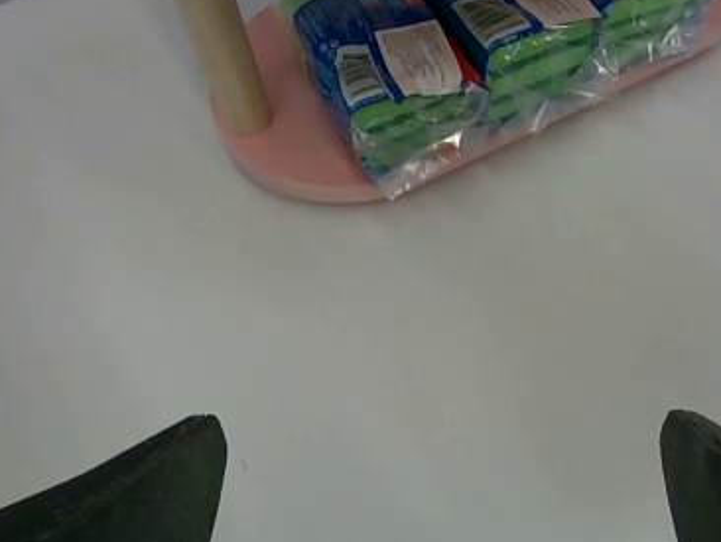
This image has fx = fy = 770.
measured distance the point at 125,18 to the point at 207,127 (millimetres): 133
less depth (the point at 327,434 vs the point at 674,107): point at 327,434
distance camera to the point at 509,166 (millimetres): 485
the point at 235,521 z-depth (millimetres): 386
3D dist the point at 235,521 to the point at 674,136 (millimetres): 352
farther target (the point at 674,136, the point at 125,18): point at 125,18
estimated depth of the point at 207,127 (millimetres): 531
